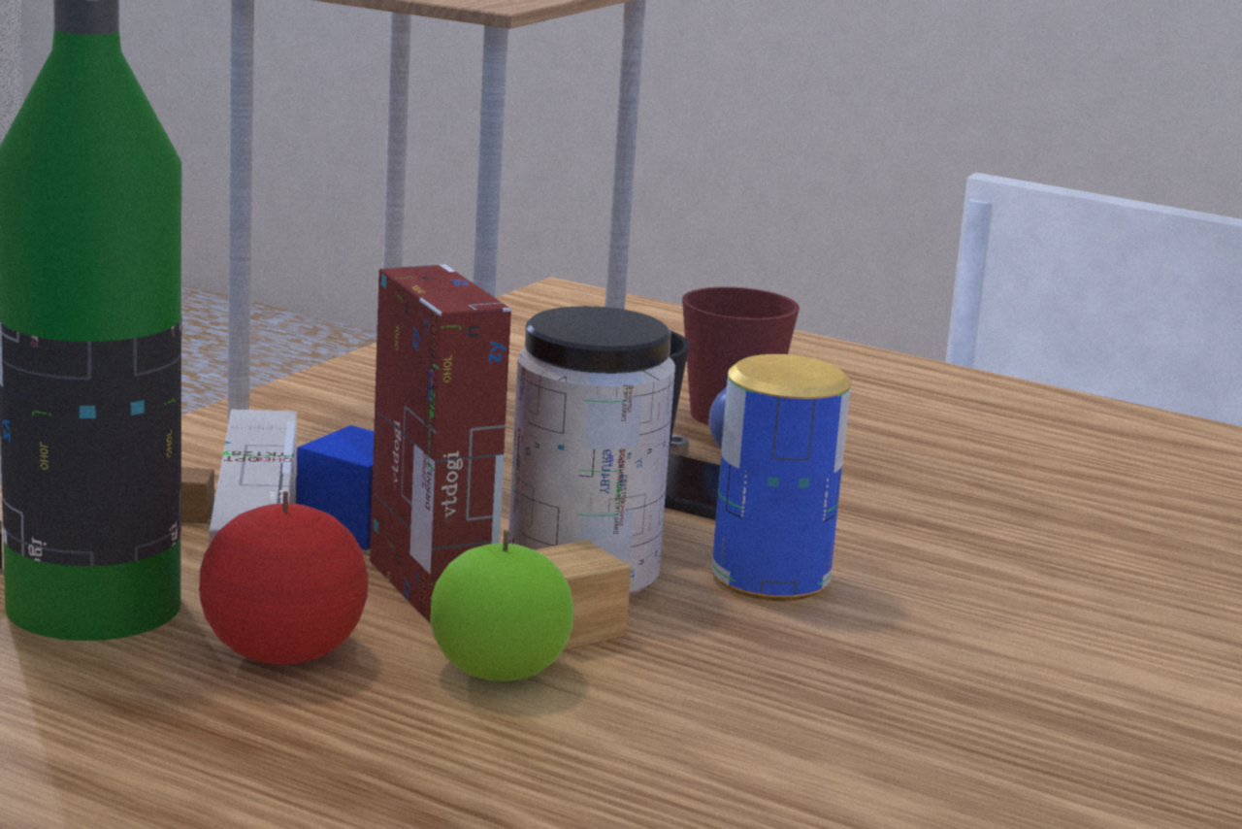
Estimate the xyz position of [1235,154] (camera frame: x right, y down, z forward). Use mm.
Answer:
(1052, -444, 3770)

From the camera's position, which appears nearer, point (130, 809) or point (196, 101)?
point (130, 809)

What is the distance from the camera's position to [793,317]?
4.743 feet

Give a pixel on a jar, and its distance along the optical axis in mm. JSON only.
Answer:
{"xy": [593, 434], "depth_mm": 1140}

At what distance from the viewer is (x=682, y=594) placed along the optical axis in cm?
119.5

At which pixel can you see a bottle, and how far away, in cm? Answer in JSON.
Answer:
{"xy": [90, 345], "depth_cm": 104.2}

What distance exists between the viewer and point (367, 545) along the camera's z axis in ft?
4.011

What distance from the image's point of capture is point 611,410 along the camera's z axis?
1137 millimetres

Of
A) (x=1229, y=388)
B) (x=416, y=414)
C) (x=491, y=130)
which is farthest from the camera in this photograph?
(x=1229, y=388)

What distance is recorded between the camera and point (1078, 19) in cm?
385.1

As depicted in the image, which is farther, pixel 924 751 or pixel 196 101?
pixel 196 101

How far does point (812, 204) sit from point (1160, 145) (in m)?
0.686

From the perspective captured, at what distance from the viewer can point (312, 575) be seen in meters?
1.044

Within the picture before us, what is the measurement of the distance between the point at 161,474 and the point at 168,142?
0.163 metres

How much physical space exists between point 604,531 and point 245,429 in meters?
0.246

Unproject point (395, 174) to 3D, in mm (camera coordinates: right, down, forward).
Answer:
(-155, -166, 1519)

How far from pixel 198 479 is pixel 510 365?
0.365m

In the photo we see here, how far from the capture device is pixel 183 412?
166.70 inches

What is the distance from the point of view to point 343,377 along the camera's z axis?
1.513 metres
